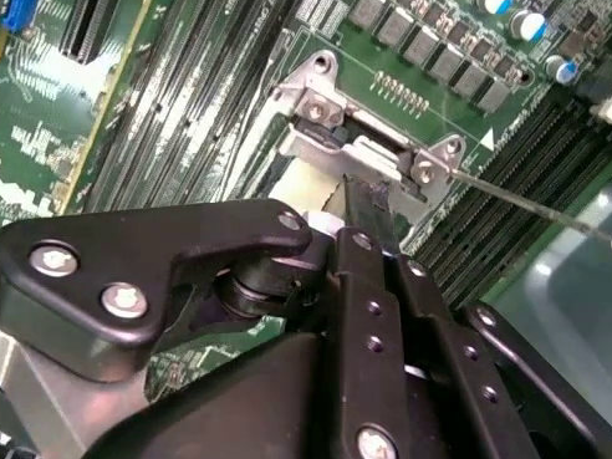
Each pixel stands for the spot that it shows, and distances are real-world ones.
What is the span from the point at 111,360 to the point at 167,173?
0.391ft

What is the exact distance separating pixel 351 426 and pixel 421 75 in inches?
5.17

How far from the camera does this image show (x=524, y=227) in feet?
0.637

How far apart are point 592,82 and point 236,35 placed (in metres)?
0.112

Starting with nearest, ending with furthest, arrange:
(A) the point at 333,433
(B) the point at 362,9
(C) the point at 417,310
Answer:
(A) the point at 333,433
(C) the point at 417,310
(B) the point at 362,9

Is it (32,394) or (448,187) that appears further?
(448,187)

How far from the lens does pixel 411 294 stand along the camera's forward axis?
0.364 feet

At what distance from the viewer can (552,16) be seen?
0.512 ft

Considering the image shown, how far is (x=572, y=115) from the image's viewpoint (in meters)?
0.161

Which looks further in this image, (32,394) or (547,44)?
(547,44)

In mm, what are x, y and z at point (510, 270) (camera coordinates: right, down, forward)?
(86, 17, 205)

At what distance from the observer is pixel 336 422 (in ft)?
0.207

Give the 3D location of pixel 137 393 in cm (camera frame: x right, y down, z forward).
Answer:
(-2.4, 2.4, 7.0)

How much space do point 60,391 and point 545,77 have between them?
16.9cm

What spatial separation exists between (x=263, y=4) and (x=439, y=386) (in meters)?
0.122

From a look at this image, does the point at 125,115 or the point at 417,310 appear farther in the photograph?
the point at 125,115

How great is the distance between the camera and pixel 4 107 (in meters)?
0.165

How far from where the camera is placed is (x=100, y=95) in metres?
0.165

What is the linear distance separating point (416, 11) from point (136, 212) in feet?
0.366

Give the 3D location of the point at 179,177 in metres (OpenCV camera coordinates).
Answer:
(-0.045, -0.019, 0.178)

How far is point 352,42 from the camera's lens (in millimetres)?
158

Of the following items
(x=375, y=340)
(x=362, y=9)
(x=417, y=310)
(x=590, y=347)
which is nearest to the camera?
(x=375, y=340)

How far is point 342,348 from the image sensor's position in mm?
77
